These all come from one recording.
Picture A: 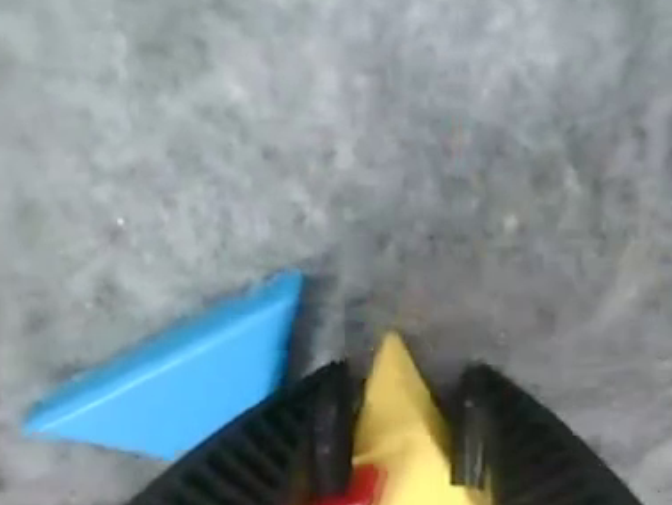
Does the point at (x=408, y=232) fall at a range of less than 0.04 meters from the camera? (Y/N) N
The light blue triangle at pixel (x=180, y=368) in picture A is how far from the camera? 0.114 meters
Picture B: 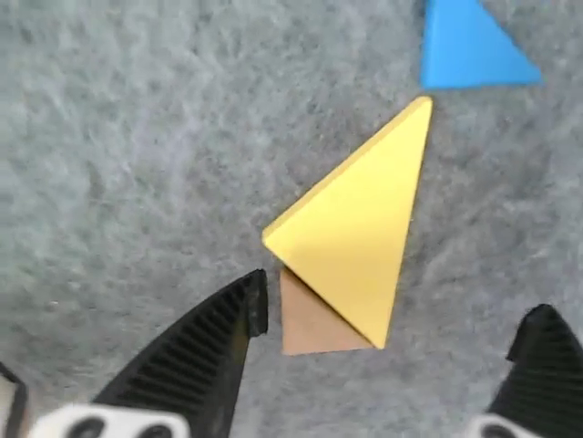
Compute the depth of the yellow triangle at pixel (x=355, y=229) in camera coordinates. 0.141 meters
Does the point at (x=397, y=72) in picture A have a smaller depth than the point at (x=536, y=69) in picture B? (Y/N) Y
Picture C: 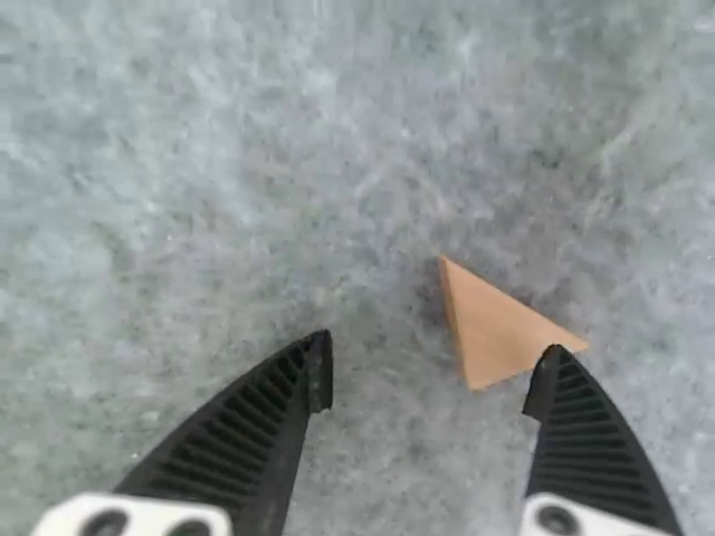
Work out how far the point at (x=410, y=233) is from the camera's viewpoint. 0.121 meters
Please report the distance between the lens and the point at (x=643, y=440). 0.157 meters
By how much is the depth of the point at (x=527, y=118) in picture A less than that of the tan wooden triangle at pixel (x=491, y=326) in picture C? 0.028 meters
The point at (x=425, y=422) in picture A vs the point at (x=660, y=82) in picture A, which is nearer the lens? the point at (x=660, y=82) in picture A
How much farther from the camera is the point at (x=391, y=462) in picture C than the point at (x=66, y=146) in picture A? 0.029 meters
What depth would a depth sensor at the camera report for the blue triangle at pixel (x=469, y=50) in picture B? 0.120 meters
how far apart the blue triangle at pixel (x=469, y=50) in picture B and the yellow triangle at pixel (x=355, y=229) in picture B 0.064 meters
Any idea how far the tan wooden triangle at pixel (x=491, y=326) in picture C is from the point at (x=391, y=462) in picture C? 0.047 meters
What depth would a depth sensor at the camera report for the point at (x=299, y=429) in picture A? 0.109 meters
